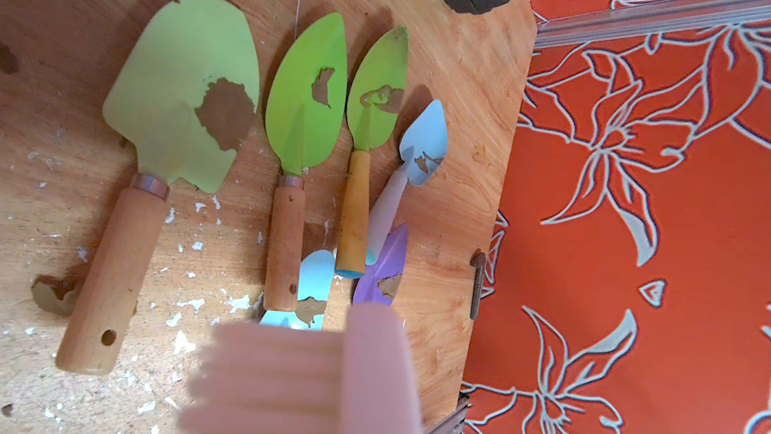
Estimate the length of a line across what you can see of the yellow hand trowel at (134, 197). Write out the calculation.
True span ≈ 17.8 cm
Endpoints: (67, 326), (234, 6)
Span in pixels = √((234 − 67)² + (326 − 6)²) = 361 px
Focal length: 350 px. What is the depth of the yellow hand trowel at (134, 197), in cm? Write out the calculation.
Depth = focal length × true span / span in pixels = 350 × 17.8 / 361 = 17.3 cm
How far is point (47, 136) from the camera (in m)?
0.151
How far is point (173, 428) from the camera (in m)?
0.221
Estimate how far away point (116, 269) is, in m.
0.158
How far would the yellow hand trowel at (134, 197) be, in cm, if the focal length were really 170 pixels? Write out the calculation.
Depth = focal length × true span / span in pixels = 170 × 17.8 / 361 = 8.4 cm
